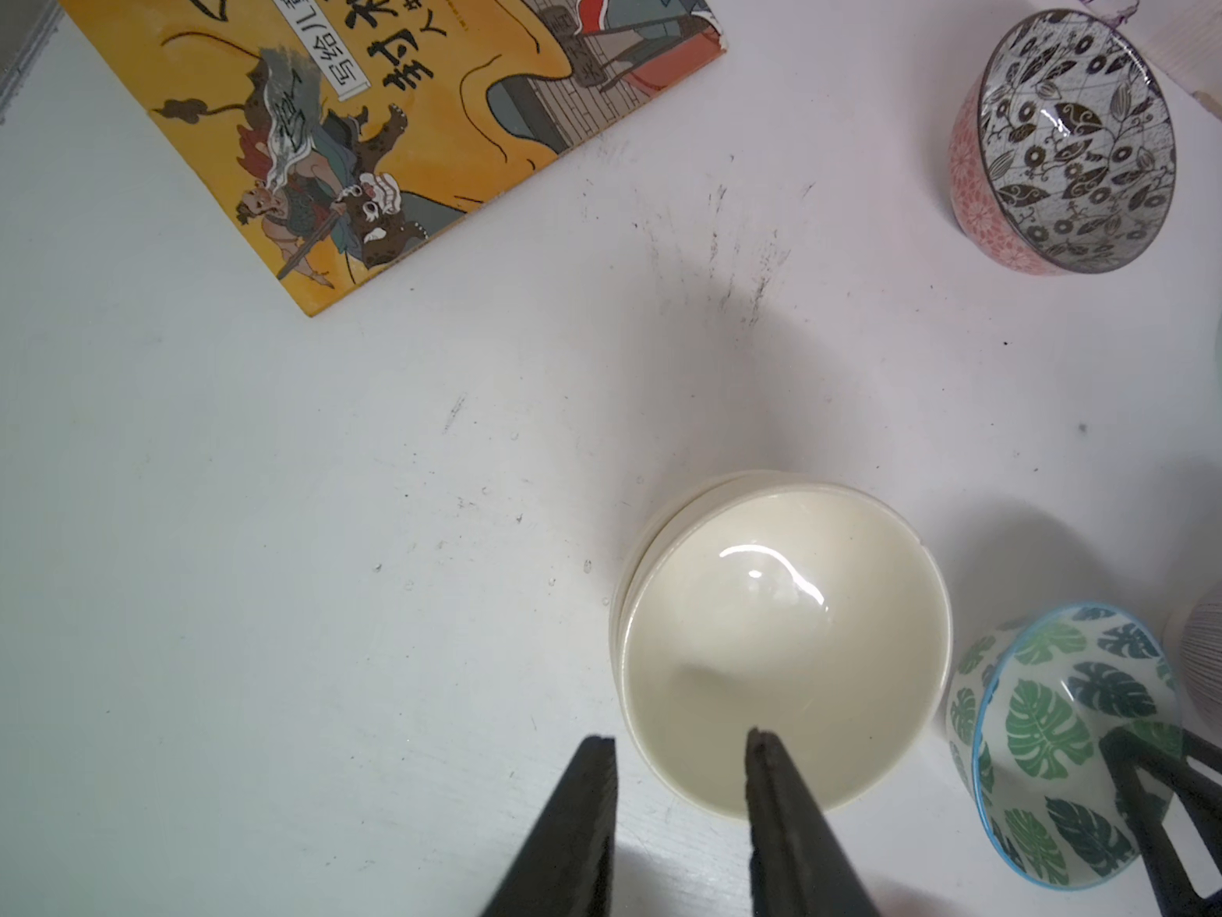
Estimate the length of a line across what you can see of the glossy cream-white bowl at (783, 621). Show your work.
True size: about 12.0 cm
Edges: (612, 656), (951, 625)
Apparent size = sqrt((951 - 612)^2 + (656 - 625)^2) = 340 px
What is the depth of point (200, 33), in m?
0.198
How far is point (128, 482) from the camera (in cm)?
20.3
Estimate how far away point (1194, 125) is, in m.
0.342
